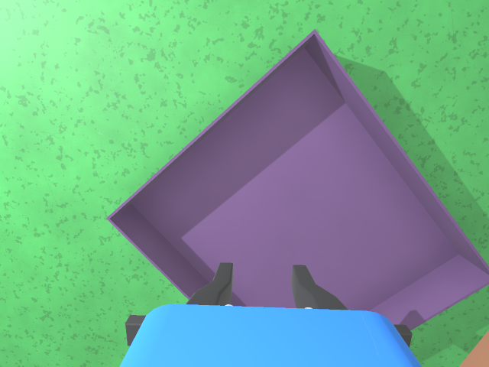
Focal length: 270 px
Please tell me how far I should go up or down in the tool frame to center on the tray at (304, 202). Up: 0.5 cm
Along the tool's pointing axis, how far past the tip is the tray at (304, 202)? 12.8 cm
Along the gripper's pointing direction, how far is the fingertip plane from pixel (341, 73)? 8.6 cm
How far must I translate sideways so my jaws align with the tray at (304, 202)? Right: 5.0 cm
